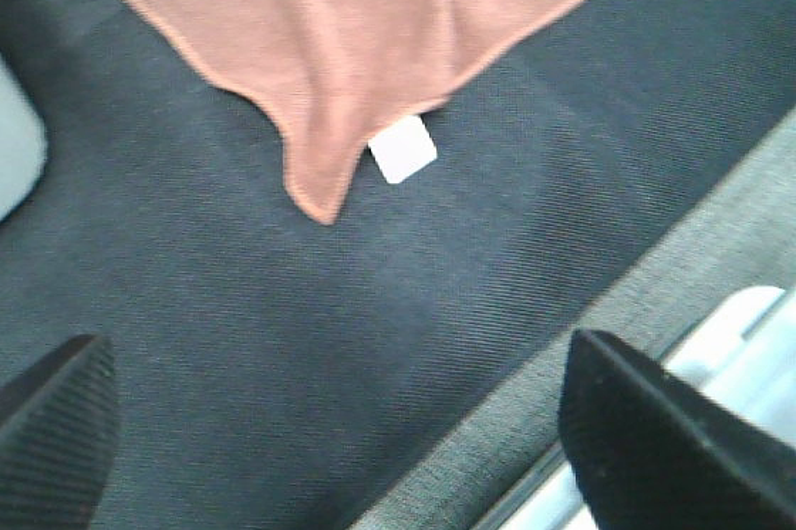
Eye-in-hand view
How much do the fingers need to go left or right to get in line with the rust-brown towel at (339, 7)? [meters] 0.005 right
Would the jaws have to travel up or down in the wrist-cam image to be aimed directly at the rust-brown towel? up
